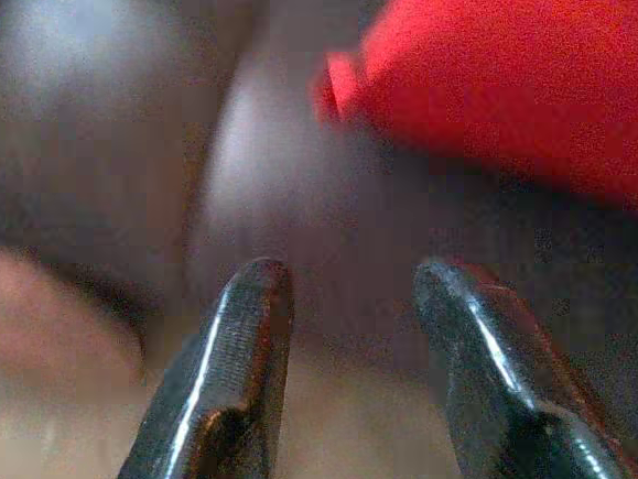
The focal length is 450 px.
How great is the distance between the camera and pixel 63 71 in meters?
0.413

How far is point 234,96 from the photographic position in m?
0.373

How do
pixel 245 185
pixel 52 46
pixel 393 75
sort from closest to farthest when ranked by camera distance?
pixel 393 75
pixel 245 185
pixel 52 46

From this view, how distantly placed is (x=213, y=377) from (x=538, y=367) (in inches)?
1.77

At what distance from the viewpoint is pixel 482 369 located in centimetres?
6.4

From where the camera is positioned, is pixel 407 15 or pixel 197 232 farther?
pixel 197 232

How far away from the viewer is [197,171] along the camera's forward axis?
1.211 feet

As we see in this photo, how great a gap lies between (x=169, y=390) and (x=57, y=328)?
634 mm

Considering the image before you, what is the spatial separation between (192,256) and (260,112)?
132 millimetres

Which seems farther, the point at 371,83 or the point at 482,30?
the point at 371,83

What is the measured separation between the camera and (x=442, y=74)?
24.0 cm

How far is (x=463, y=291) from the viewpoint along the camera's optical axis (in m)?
0.077

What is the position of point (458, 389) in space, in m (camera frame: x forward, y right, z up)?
(0.071, 0.023, -0.024)

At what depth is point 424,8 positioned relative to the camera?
227mm

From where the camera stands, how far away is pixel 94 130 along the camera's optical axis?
0.394 meters

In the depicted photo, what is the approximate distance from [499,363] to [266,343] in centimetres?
3.3

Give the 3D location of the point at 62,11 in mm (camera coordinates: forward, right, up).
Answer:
(438, -250, 222)

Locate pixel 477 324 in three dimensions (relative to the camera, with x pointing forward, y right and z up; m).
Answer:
(0.068, 0.025, -0.013)

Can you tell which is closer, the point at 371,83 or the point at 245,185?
the point at 371,83

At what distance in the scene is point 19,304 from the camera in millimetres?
549

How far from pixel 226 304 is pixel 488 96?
214 millimetres

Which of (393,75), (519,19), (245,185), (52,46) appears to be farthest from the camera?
(52,46)

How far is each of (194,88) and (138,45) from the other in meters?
0.074
